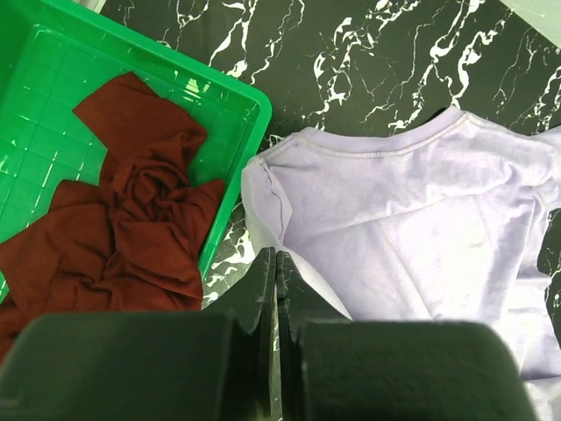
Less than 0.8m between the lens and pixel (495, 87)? Yes.
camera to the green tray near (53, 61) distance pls 0.321m.
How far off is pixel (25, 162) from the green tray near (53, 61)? 0.099m.
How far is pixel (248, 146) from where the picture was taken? 0.307m.
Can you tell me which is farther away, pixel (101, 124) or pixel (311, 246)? Pixel (311, 246).
